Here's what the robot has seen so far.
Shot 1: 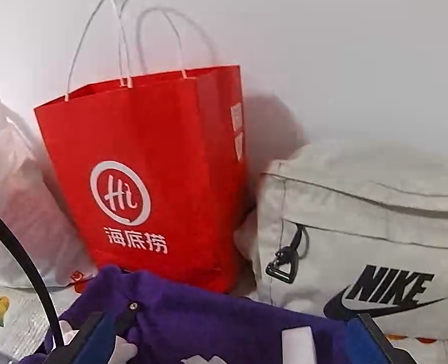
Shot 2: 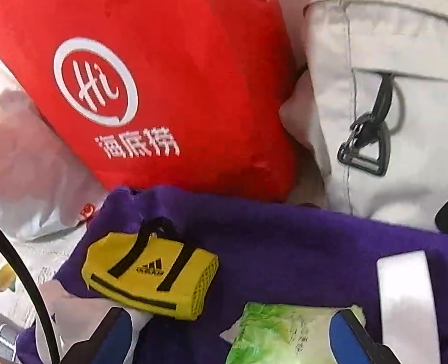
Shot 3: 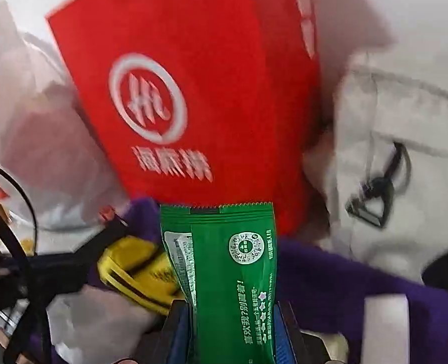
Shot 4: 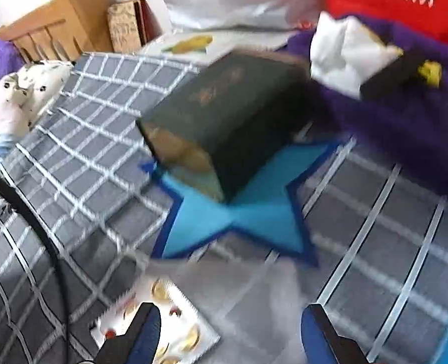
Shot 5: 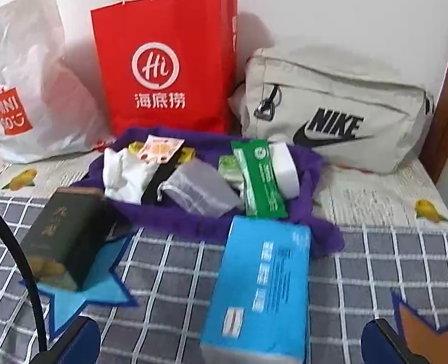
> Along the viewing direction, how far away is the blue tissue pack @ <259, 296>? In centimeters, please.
25.3
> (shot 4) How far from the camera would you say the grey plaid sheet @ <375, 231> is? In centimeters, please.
18.3
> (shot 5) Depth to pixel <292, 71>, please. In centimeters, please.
48.4
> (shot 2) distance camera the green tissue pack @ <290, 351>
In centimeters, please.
13.7
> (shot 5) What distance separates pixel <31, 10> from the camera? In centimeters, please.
37.6
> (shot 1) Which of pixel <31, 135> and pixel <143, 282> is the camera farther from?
pixel <31, 135>
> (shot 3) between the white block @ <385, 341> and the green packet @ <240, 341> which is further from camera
white block
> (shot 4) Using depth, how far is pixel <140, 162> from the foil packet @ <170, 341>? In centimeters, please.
16.5
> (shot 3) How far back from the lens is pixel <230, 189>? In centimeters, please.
26.9
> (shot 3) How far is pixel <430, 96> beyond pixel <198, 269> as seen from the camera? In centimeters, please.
4.6
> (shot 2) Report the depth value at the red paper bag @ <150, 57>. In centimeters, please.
18.3
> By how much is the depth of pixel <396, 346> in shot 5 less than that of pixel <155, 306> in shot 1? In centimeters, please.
28.8
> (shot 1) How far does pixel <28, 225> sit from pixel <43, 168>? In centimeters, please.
15.2
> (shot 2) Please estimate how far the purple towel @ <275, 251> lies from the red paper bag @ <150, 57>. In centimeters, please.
16.7
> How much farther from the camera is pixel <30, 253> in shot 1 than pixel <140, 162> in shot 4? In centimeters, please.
10.4
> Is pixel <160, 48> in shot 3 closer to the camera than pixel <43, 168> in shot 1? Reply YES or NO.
YES
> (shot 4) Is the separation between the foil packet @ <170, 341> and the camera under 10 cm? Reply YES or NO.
NO
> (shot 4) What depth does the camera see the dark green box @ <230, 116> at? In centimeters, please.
19.4
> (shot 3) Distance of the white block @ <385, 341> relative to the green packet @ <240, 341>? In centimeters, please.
10.4
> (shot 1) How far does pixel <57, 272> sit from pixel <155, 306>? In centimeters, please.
17.7
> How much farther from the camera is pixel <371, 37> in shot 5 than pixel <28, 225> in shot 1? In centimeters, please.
16.0
